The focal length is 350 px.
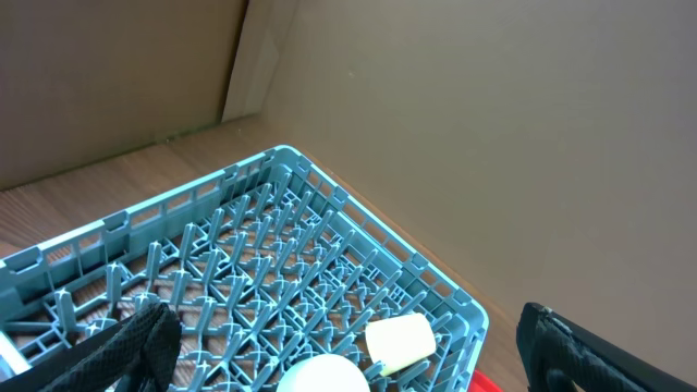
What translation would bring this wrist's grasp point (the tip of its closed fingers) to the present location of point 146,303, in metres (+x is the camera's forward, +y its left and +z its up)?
(0.364, 0.266, -0.106)

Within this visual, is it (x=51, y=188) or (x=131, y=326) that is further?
(x=51, y=188)

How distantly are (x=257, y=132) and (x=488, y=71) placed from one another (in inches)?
20.63

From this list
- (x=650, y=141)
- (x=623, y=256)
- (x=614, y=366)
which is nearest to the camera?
(x=614, y=366)

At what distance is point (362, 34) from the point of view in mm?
680

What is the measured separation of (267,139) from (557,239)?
2.121 ft

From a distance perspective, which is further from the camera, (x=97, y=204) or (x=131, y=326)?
(x=97, y=204)

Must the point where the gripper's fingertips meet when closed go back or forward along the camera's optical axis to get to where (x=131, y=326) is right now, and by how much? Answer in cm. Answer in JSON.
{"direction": "back", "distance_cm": 1.8}

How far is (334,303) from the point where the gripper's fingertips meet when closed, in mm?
524

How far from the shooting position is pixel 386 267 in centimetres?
67.1

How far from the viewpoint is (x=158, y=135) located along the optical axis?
2.240 feet

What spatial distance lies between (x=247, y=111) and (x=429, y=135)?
44.7cm

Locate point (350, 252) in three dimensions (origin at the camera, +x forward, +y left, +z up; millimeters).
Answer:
(697, -1, -109)

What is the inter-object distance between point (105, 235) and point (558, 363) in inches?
20.09

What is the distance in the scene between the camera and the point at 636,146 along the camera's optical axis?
1.744ft

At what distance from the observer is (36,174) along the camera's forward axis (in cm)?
52.6

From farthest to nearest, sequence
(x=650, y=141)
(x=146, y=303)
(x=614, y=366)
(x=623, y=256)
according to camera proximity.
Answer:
(x=623, y=256)
(x=650, y=141)
(x=146, y=303)
(x=614, y=366)

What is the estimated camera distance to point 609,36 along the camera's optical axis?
49.7cm

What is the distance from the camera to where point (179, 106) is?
2.227 feet

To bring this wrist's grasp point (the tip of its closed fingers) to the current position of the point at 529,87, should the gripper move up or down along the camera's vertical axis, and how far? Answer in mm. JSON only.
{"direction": "up", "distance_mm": 212}

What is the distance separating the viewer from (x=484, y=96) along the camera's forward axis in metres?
0.614

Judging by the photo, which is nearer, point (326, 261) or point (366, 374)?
point (366, 374)

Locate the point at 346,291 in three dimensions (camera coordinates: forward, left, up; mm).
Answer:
(626, 5, -167)

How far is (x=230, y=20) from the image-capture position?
65.6 centimetres

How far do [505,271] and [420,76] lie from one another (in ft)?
1.399

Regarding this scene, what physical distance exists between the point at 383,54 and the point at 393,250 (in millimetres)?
378

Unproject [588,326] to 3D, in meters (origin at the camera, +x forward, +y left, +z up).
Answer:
(0.679, -0.464, -0.251)
